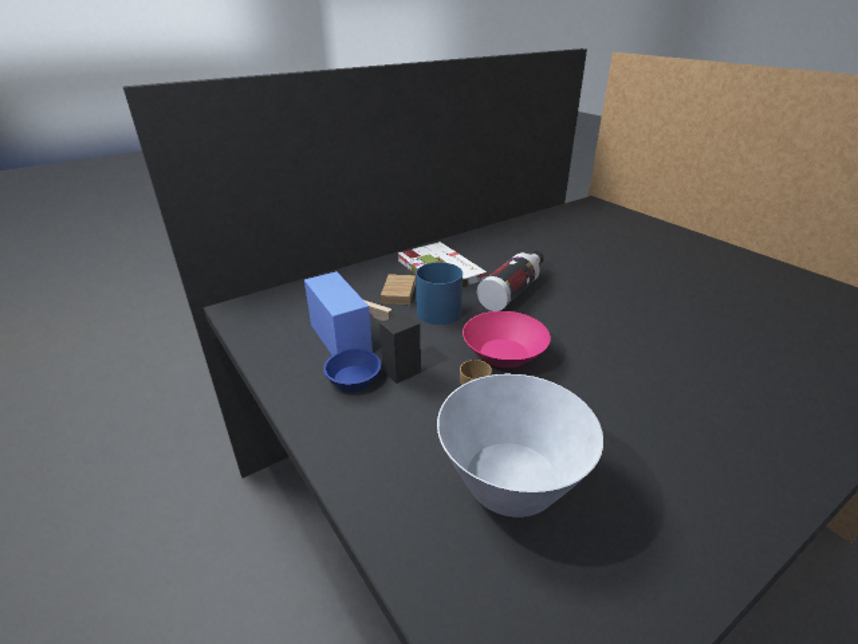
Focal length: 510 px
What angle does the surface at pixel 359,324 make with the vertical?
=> 0°
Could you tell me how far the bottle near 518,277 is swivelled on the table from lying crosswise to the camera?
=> 55°
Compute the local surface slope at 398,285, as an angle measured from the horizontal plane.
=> 0°
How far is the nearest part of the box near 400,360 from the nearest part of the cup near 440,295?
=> 11.9 cm
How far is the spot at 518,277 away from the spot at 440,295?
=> 17.3 cm
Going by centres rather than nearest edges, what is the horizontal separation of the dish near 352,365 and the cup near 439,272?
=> 24.4 cm
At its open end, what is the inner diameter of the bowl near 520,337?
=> 14.0 cm
